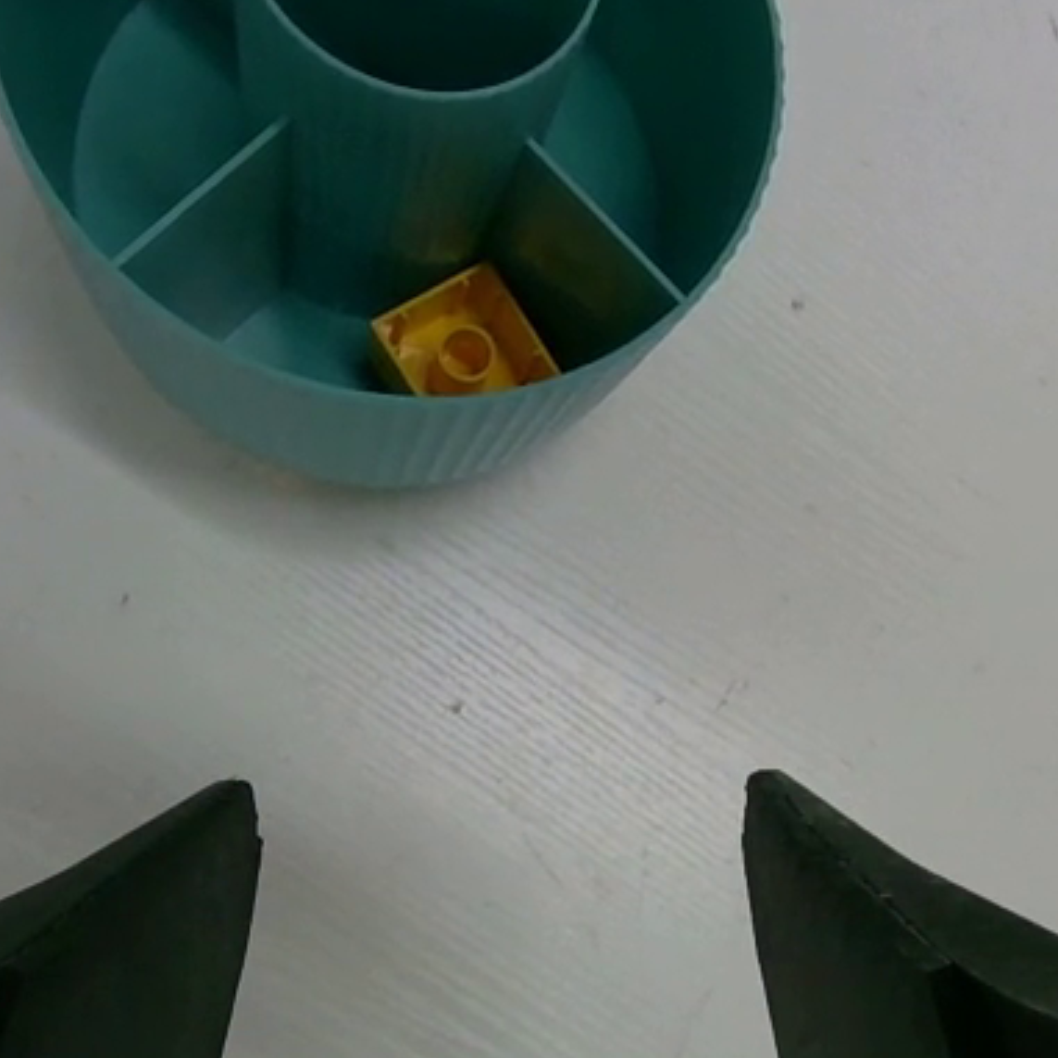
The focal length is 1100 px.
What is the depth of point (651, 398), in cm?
30.6
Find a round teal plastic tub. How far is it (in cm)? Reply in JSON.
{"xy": [265, 165], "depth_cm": 19.8}
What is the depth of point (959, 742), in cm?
31.8
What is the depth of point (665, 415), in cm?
30.7
